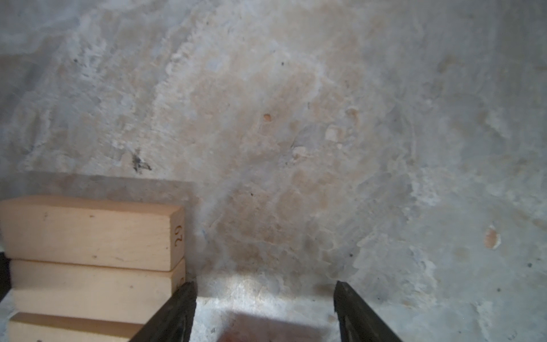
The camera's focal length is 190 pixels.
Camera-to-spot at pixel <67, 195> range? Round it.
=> 10 cm
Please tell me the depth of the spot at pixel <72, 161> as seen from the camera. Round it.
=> 9 cm
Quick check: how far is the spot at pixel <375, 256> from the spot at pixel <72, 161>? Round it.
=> 16 cm
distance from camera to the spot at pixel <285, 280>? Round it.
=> 10 cm
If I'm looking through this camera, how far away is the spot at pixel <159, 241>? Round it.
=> 8 cm
